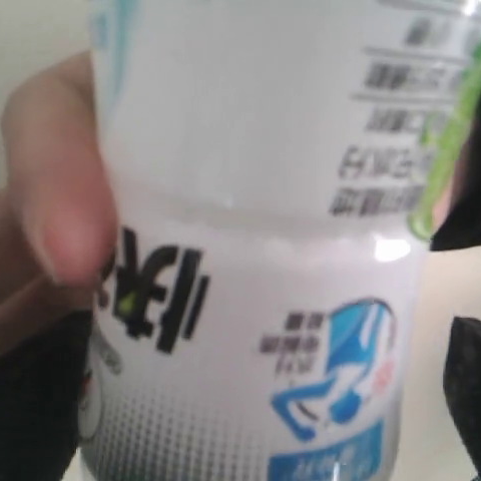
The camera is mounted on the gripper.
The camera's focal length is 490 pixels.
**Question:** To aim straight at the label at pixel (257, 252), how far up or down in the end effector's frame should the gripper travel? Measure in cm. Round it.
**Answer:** The vertical component of the label at pixel (257, 252)'s offset from the gripper axis, in the wrist image, is 4 centimetres up.

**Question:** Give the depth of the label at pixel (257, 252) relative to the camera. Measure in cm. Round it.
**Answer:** The z-distance from the camera to the label at pixel (257, 252) is 7 centimetres.

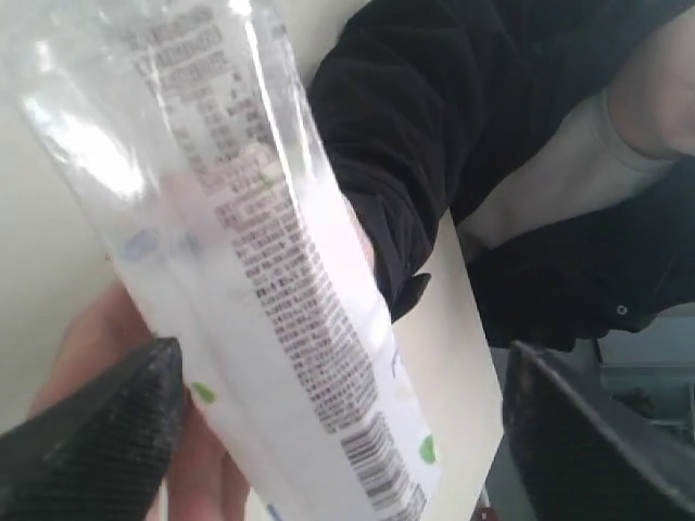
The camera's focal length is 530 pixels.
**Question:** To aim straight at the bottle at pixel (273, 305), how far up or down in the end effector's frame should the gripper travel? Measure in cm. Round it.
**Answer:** The vertical component of the bottle at pixel (273, 305)'s offset from the gripper axis, in the wrist image, is 2 centimetres up.

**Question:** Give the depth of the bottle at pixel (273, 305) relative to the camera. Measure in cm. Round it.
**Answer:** The z-distance from the camera to the bottle at pixel (273, 305) is 11 centimetres.

